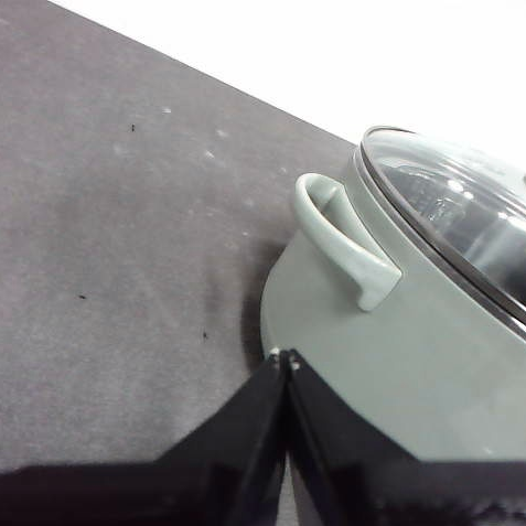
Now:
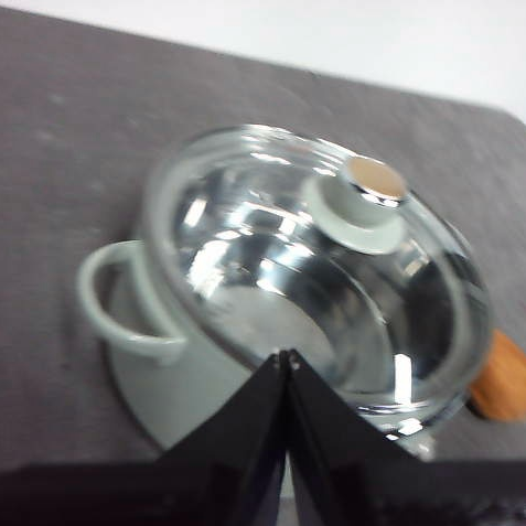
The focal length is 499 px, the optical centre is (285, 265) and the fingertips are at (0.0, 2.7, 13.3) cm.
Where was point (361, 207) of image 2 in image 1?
out of view
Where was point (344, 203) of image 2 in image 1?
out of view
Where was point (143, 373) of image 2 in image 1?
[328, 321]
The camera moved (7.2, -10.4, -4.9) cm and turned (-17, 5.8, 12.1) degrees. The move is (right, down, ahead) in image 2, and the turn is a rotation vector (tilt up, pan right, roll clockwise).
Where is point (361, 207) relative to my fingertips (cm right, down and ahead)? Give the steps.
In image 1: out of view, so can't triangulate
Depth by eye ≈ 28.2 cm
Right of the camera = (x − centre x) × depth ÷ focal length = (361 − 285) × 28.2 ÷ 499 = 4.3 cm
Down from the camera = (y − centre y) × depth ÷ focal length = (207 − 265) × 28.2 ÷ 499 = -3.3 cm
From the fingertips = (right, down, depth) − fingertips = (4.3, -3.3, 28.2) − (0.0, 2.7, 13.3) = (4.3, -6.0, 14.9) cm
Between the fingers? no
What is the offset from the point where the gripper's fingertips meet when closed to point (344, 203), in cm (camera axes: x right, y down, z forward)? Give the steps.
In image 1: out of view, so can't triangulate
Depth by eye ≈ 28.8 cm
Right of the camera = (x − centre x) × depth ÷ focal length = (344 − 285) × 28.8 ÷ 499 = 3.4 cm
Down from the camera = (y − centre y) × depth ÷ focal length = (203 − 265) × 28.8 ÷ 499 = -3.6 cm
From the fingertips = (right, down, depth) − fingertips = (3.4, -3.6, 28.8) − (0.0, 2.7, 13.3) = (3.4, -6.3, 15.5) cm
Between the fingers? no
